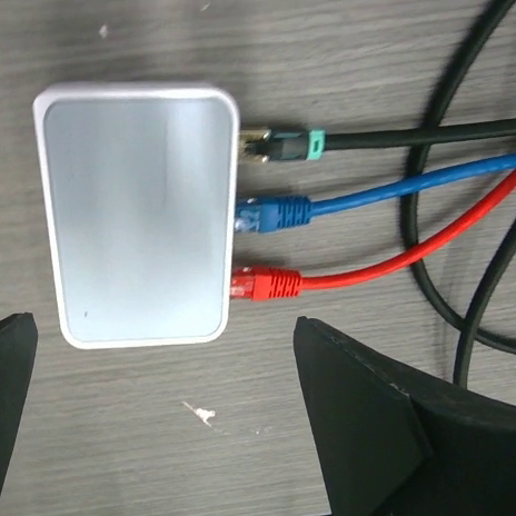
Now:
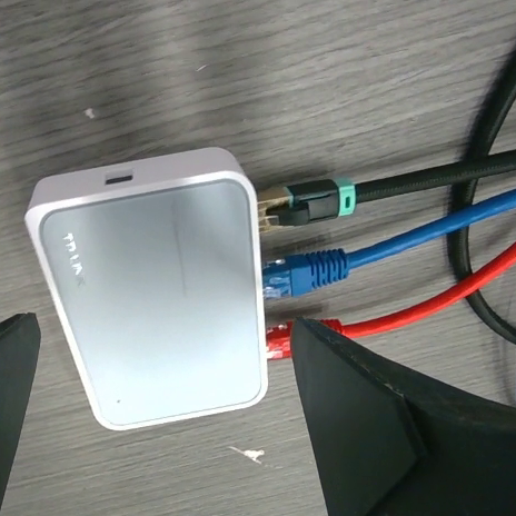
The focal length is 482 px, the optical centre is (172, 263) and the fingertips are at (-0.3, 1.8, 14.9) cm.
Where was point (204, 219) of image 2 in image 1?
[191, 136]
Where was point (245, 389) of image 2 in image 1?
[204, 323]
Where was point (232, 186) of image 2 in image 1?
[220, 106]
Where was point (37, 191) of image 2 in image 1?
[46, 89]
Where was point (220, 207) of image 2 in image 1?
[207, 126]
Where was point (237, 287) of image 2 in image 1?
[211, 209]
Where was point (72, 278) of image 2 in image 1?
[65, 174]
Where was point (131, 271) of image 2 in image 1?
[119, 178]
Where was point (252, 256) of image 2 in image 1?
[229, 181]
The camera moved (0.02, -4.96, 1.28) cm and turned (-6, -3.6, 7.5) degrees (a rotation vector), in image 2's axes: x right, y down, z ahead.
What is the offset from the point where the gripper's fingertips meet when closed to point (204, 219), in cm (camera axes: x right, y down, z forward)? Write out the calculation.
Same point in image 1: (191, 136)
Lens distortion: small
Corrected for the turn = (191, 136) rotated by (6, 3.6, -7.5) degrees = (202, 76)
Parallax in y = 76 - 219 = -143 px
Pixels from centre = 76 - 263 = -187 px
Depth = (focal length · move down - pixels from centre · move ahead) / parallax = (482 · (-4.96) - (-187) · 1.28) / (-143) = (-2390.72 - (-239.36)) / (-143) = -2151.36 / (-143) = 15.0 cm
Right of the camera = (x - centre x) · depth / focal length = (204 - 172) · 15.0 / 482 = 1.0 cm
Down from the camera = (y - centre y) · depth / focal length = (219 - 263) · 15.0 / 482 = -1.4 cm
From the fingertips = (right, down, depth) - fingertips = (1.0, -1.4, 15.0) - (-0.3, 1.8, 14.9) = (1.3, -3.2, 0.1) cm
Would the fingertips close on that exact spot? no
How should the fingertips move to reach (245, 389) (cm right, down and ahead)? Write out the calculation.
Same point in image 1: (204, 323)
Lens distortion: small
Corrected for the turn = (204, 323) rotated by (6, 3.6, -7.5) degrees = (238, 266)
Parallax in y = 266 - 389 = -123 px
Pixels from centre = 266 - 263 = 3 px
Depth = (focal length · move down - pixels from centre · move ahead) / parallax = (482 · (-4.96) - 3 · 1.28) / (-123) = (-2390.72 - 3.84) / (-123) = -2394.56 / (-123) = 19.5 cm
Right of the camera = (x - centre x) · depth / focal length = (245 - 172) · 19.5 / 482 = 3.0 cm
Down from the camera = (y - centre y) · depth / focal length = (389 - 263) · 19.5 / 482 = 5.1 cm
From the fingertips = (right, down, depth) - fingertips = (3.0, 5.1, 19.5) - (-0.3, 1.8, 14.9) = (3.3, 3.3, 4.6) cm
Would the fingertips close on that exact spot? no
